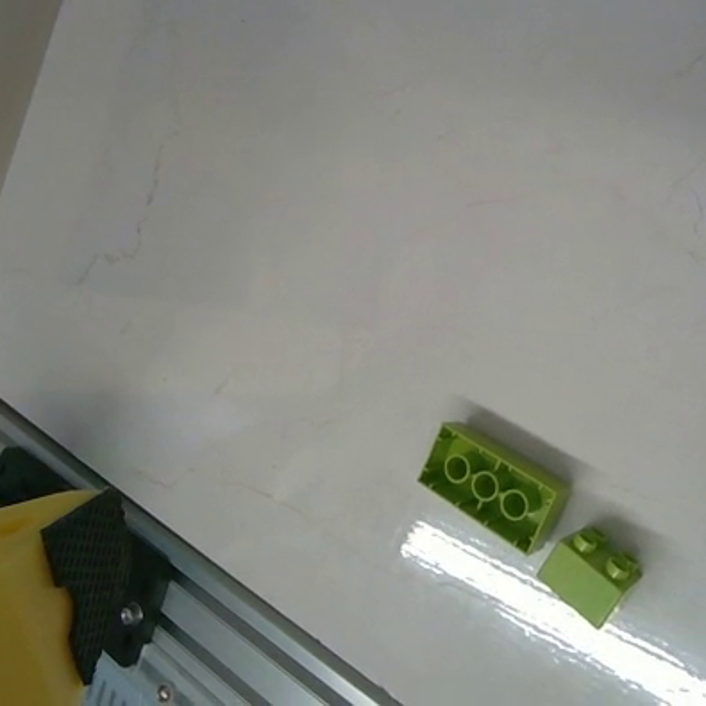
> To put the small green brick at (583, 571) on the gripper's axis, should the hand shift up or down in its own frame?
In the end effector's frame, pointing straight at the small green brick at (583, 571) requires the gripper to move down.
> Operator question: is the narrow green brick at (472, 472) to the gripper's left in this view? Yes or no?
no
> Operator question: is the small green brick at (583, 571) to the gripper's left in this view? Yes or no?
no
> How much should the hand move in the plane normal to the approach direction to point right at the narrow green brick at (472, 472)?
It's 18 millimeters right and 154 millimeters down in the gripper's frame.
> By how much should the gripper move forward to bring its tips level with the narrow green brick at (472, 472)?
Around 181 millimeters forward.
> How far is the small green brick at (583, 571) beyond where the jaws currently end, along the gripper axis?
130 millimeters ahead.
